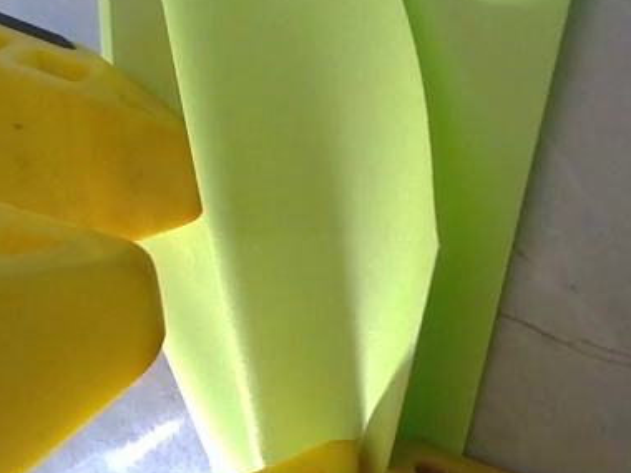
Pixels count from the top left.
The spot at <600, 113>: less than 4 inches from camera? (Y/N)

Y

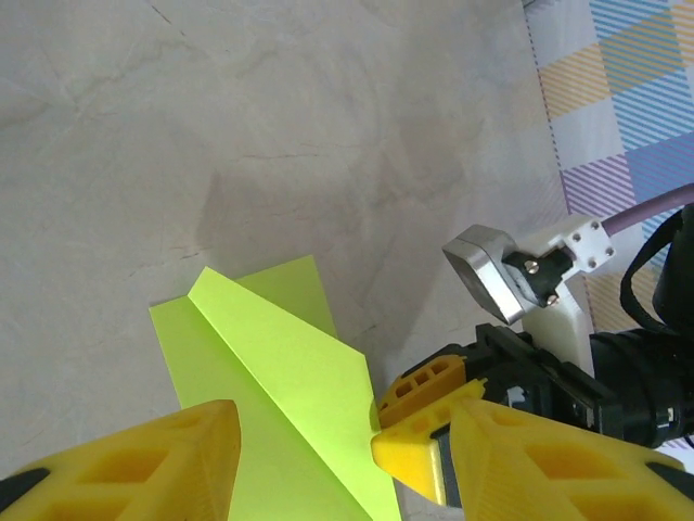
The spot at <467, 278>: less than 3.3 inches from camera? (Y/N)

N

